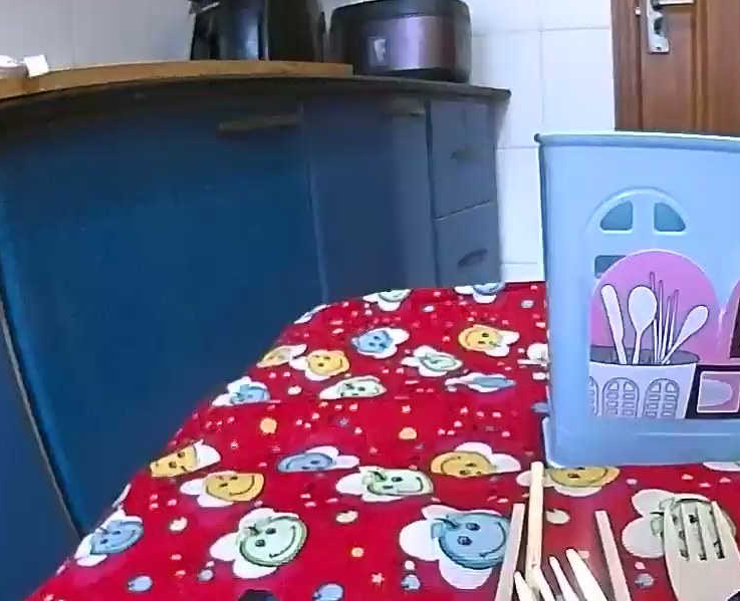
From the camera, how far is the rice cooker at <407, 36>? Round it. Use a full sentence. Seen from the camera, the rice cooker at <407, 36> lies at a depth of 1.2 meters.
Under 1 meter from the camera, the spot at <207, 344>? yes
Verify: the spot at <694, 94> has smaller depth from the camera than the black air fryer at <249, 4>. no
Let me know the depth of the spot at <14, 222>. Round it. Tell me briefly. The spot at <14, 222> sits 0.5 meters from the camera.
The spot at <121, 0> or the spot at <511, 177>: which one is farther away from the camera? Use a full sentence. Out of the spot at <121, 0> and the spot at <511, 177>, the one further from the camera is the spot at <511, 177>.
